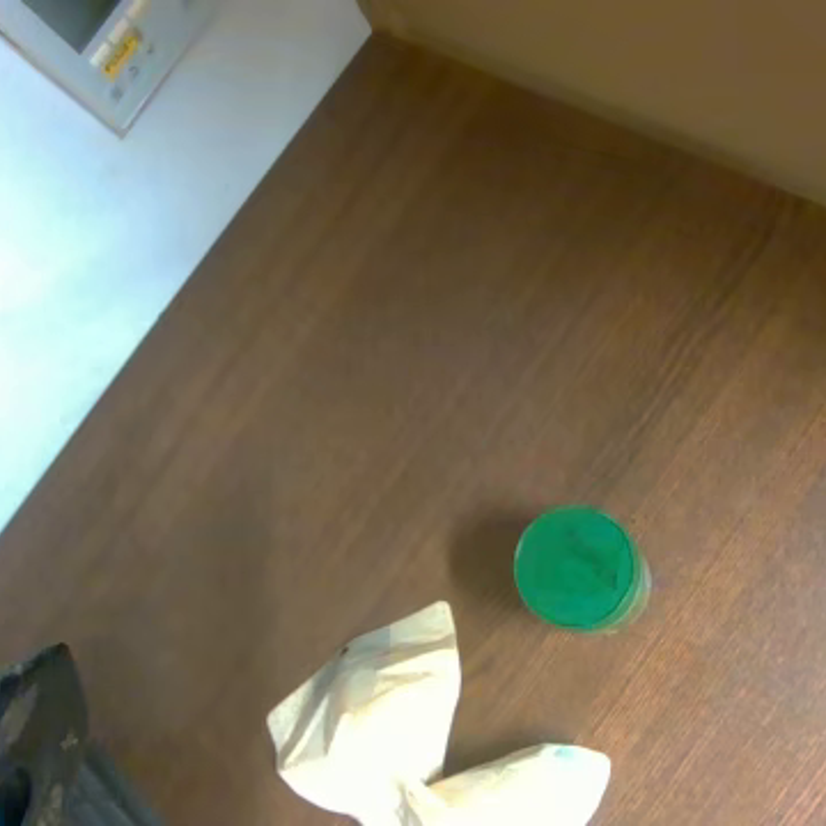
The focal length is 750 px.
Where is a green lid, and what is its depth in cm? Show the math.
Position in the image: (577, 565)
Opposite edges: (515, 569), (641, 569)
Size in the image = 641 - 515 = 126 px
Actual size ≈ 6.7 cm
Depth = focal length * actual size / size in the image = 750 * 6.7 / 126 = 39.9 cm
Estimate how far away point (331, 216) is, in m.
0.634
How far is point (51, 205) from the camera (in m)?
0.532
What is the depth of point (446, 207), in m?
0.601
